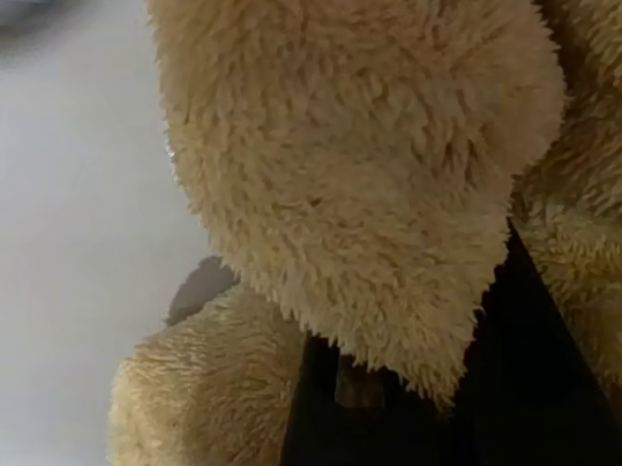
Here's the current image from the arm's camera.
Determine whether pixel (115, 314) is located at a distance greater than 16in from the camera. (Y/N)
N
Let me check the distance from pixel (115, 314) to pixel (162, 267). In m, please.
0.015m
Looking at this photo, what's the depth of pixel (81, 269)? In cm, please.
15.8cm
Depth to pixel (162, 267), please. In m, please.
0.162m
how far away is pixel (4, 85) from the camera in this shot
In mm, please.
143mm
